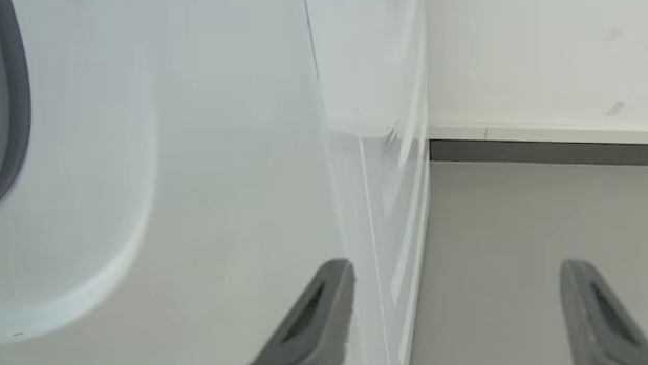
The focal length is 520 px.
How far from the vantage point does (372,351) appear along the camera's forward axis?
13.66 inches

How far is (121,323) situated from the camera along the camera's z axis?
0.347 m

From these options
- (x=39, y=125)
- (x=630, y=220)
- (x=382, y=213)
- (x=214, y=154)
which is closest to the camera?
(x=214, y=154)

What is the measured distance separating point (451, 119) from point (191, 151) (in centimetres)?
70.9

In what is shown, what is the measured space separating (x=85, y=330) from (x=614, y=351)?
1.167 feet

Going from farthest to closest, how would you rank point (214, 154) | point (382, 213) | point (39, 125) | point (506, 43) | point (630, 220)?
point (506, 43) → point (630, 220) → point (382, 213) → point (39, 125) → point (214, 154)

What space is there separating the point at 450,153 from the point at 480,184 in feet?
0.316

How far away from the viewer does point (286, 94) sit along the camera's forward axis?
0.734 ft

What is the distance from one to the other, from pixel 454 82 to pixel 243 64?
69.4 cm

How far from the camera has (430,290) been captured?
26.89 inches

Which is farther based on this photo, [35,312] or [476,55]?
[476,55]

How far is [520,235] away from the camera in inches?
29.05

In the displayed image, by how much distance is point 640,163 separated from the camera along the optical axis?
2.678 ft

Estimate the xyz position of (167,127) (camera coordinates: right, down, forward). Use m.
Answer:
(-0.066, -0.023, 0.248)

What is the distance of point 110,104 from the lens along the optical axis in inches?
10.72

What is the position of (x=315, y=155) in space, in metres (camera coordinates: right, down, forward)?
(-0.003, -0.012, 0.238)

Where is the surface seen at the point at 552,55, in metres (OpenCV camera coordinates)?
(0.355, -0.206, 0.780)

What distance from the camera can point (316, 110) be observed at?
22.5cm

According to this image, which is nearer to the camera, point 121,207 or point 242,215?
point 242,215

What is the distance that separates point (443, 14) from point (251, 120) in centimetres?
65.1

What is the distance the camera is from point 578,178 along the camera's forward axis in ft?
2.707

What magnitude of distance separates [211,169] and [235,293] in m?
0.086
